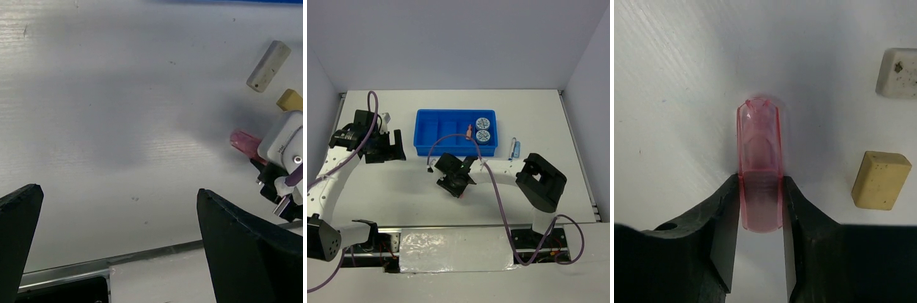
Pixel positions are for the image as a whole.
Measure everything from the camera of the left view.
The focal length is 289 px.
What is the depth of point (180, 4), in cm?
27.3
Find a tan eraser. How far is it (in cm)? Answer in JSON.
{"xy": [292, 100], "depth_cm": 33.8}
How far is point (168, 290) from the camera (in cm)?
42.2
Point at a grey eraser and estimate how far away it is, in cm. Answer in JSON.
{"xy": [268, 64], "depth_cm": 31.2}
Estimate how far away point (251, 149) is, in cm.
34.6
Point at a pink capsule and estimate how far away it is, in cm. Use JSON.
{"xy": [245, 141], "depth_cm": 34.6}
